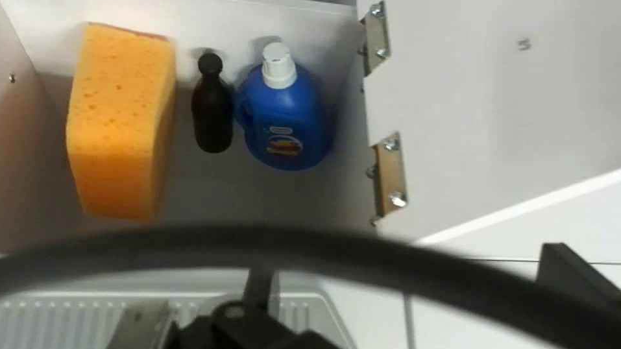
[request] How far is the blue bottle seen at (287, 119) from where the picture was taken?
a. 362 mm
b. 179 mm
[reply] a
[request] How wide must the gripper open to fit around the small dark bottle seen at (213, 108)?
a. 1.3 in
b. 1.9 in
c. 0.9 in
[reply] a
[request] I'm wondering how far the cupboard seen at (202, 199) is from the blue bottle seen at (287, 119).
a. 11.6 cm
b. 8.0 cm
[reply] a
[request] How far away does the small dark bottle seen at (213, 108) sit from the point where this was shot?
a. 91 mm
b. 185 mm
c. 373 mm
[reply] c
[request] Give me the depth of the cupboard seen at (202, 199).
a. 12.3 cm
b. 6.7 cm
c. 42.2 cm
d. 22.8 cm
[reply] c
